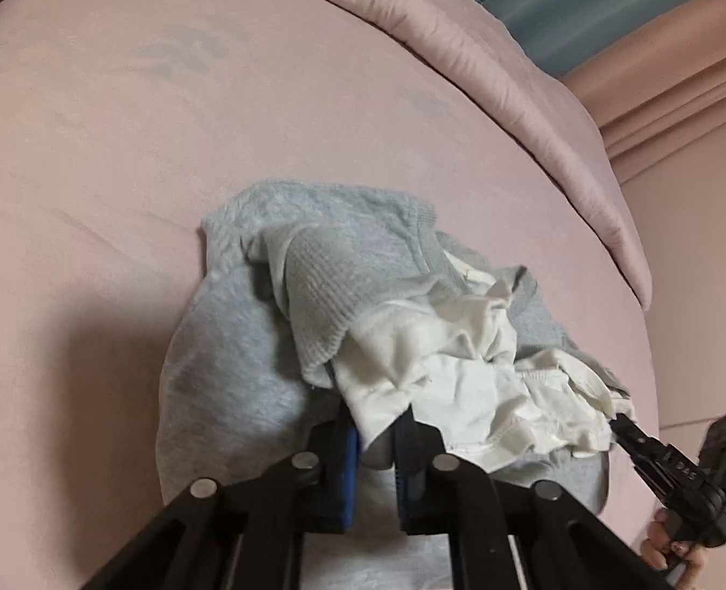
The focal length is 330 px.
**Question:** The spot at 500,576 or the spot at 256,216: which one is nearer the camera?
**Answer:** the spot at 500,576

**Question:** What is the distance between the camera and the pink bed sheet at 109,178?
**Answer:** 12.5cm

**Question:** Is the spot at 226,477 in front of the spot at 607,344, as seen from the camera? Return a boolean.
**Answer:** true

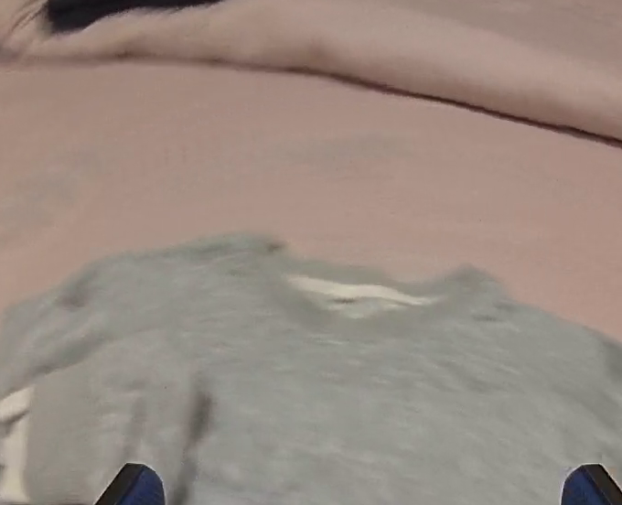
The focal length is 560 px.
**Question:** The cuff at 16,440 or the folded pink duvet at 551,76: which one is nearer the camera?
**Answer:** the cuff

**Question:** What is the distance between the camera and the small grey sweatshirt at 368,405?
**Answer:** 28.5cm

**Question:** Is the spot at 562,198 in front of the spot at 44,353, as seen from the camera? Return a boolean.
**Answer:** false

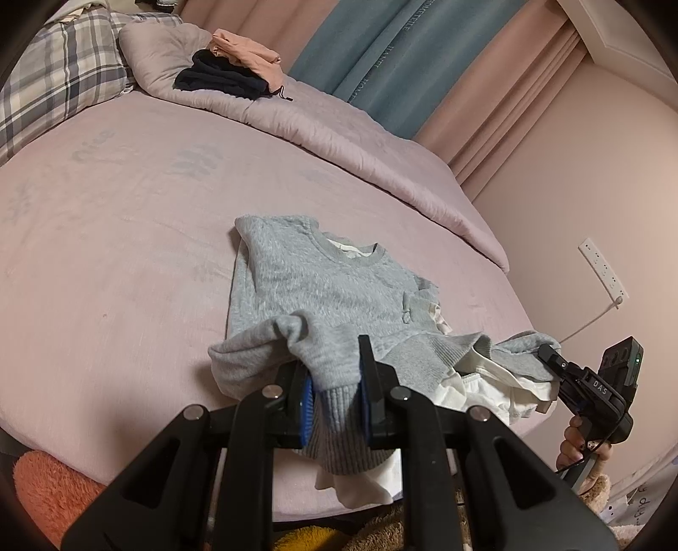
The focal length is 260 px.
**Question:** The spot at 495,152 or the small grey sweatshirt at 322,288: which one is nearer the camera?
**Answer:** the small grey sweatshirt at 322,288

**Question:** What is the distance between the camera and the folded pink quilt at 339,136?
**Answer:** 63.8cm

**Question:** Is the spot at 528,299 in front of the spot at 357,220, as seen from the camera? Return a boolean.
**Answer:** false

